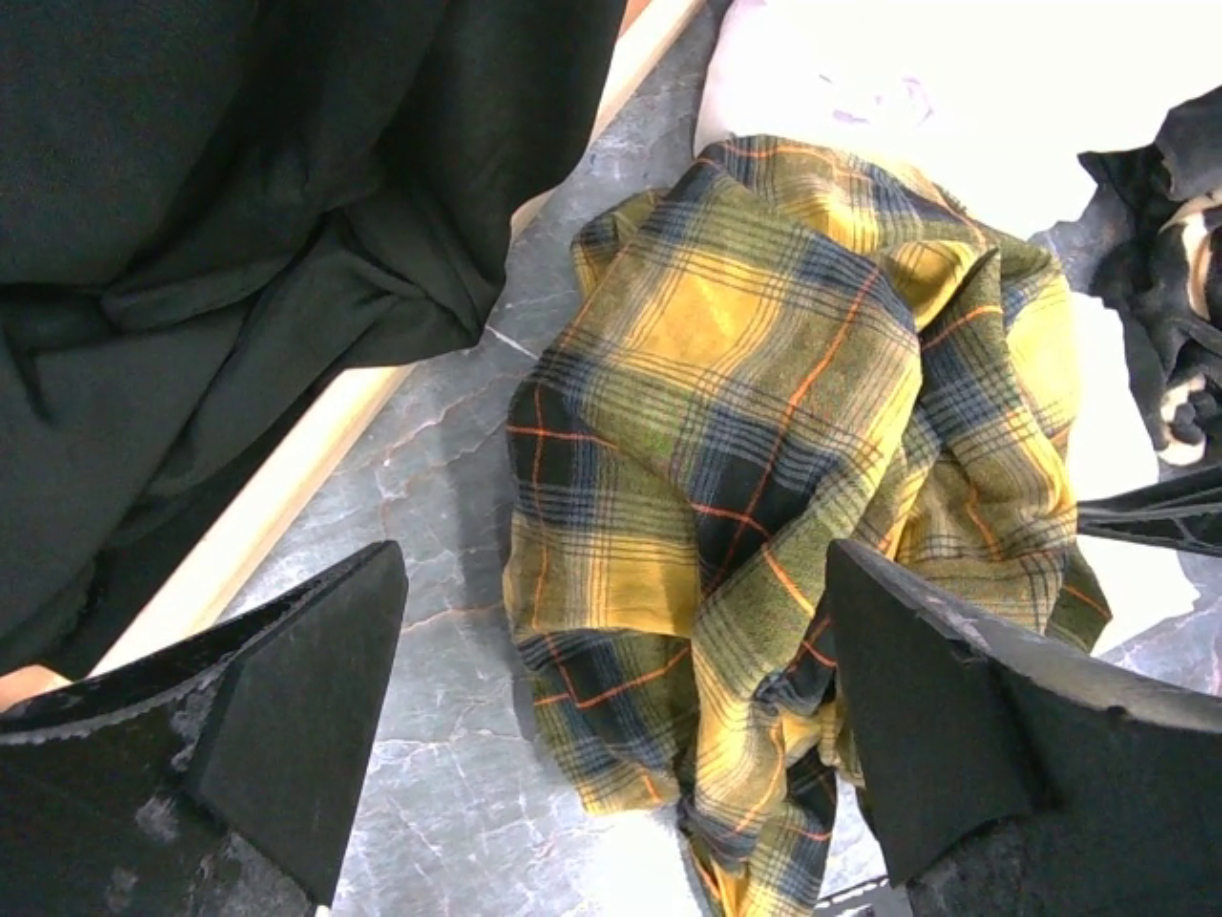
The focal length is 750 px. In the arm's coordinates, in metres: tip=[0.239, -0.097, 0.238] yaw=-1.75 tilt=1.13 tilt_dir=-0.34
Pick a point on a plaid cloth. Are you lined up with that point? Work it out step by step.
Plaid cloth: pixel (808, 358)
Where the gripper would land if lowered vertically: (475, 596)
Offset right in the picture ≈ 0.088 m
Offset up in the picture ≈ 0.072 m
Picture right, in the arm's axes = (cos(yaw), sin(yaw)) = (cos(-1.75), sin(-1.75)) = (-0.178, -0.984)
Picture up, in the arm's axes = (-sin(yaw), cos(yaw)) = (0.984, -0.178)
Move = offset right · picture right + offset up · picture up = 0.088 · (-0.178, -0.984) + 0.072 · (0.984, -0.178) = (0.055, -0.099) m
Goal = tip + move = (0.239, -0.097) + (0.055, -0.099) = (0.294, -0.196) m
Distance to move = √(0.055² + (-0.099)²) = 0.113 m
Lined up (within 0.02 m)? 0.113 ≥ 0.02, so no
